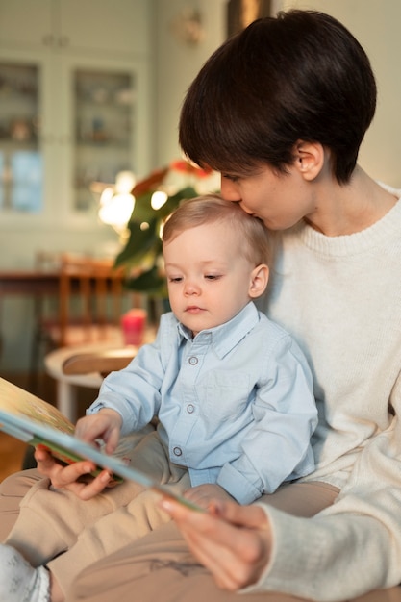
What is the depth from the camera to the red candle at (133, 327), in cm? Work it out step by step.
Opposite edges: (135, 308), (131, 345)
True span parallel to the image plane ≈ 13.3 cm
Span in pixels = sqrt((135 - 131)^2 + (345 - 308)^2) = 37 px
Focal length ≈ 690 px
Distance = focal length * true span / span in pixels = 690 * 13.3 / 37 = 248.0 cm
